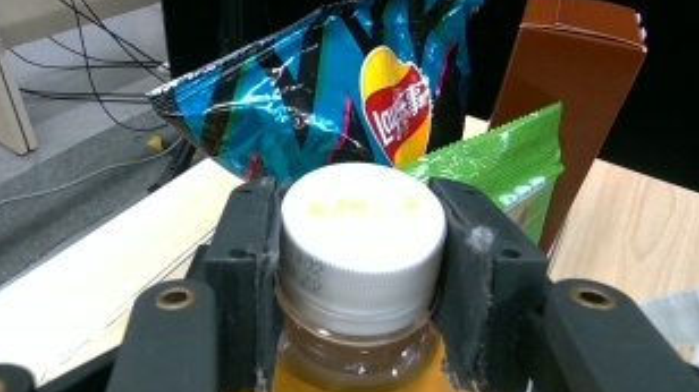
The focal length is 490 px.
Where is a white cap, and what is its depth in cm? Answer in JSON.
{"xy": [364, 220], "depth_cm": 8.8}
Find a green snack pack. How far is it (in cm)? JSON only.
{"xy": [504, 162], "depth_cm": 20.1}
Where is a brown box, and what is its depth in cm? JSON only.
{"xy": [579, 53], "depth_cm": 20.0}
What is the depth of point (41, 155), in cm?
152.4
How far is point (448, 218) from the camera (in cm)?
9.0
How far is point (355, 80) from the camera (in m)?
0.189
